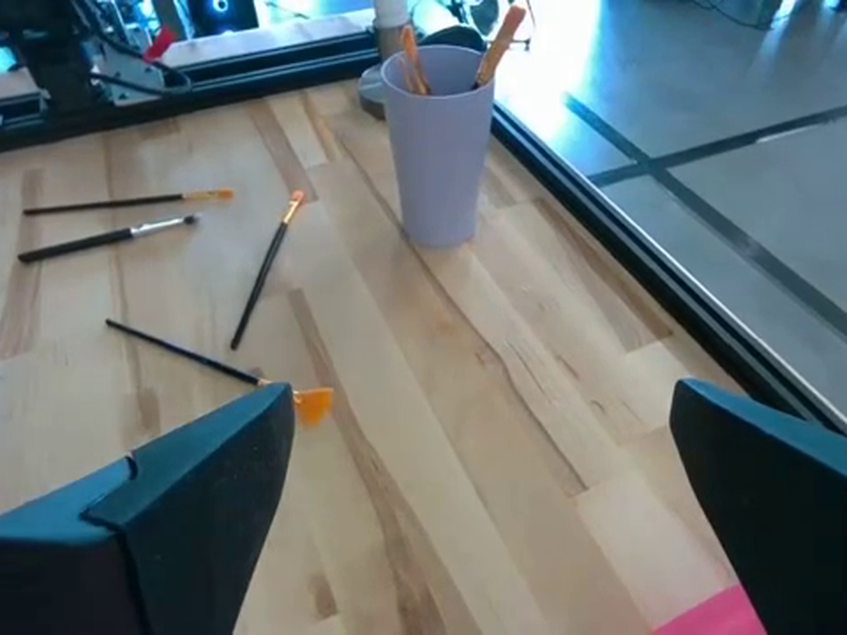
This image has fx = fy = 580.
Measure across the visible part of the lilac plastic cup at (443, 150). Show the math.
Actual size ~ 14.2 cm
Edges: (434, 45), (453, 246)
Size in the image = sqrt((453 - 434)**2 + (246 - 45)**2) = 202 px
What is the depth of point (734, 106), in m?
2.32
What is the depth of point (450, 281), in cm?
42.7
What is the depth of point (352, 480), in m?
0.32
